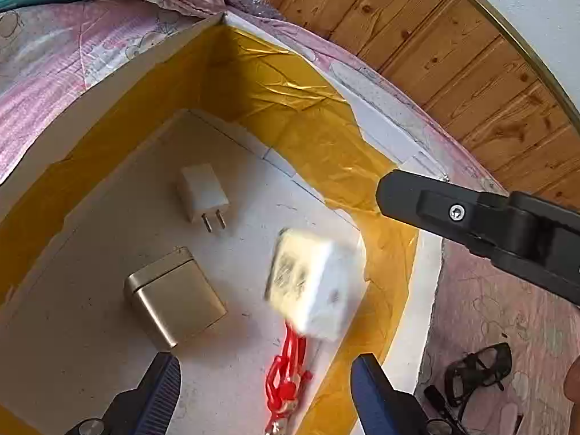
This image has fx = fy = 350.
> To set a sponge in the opposite half of the image from the white charger, should the robot put it in the left or right half?
right
> To tow the gold case seen at [177, 296] further from the centre of the photo, which side of it should the rope be tied to, right or left?
left
